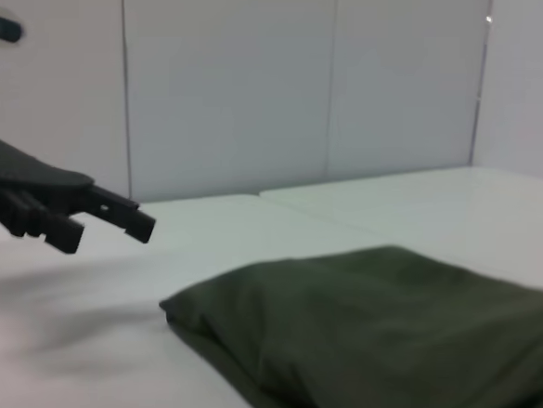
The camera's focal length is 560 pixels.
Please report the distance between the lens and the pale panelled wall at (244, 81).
Roughly 0.934 m from the viewpoint.
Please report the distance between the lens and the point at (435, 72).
Roughly 1.149 m from the viewpoint.
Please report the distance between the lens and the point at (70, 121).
Roughly 0.805 m from the viewpoint.
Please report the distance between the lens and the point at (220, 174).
Roughly 0.947 m from the viewpoint.
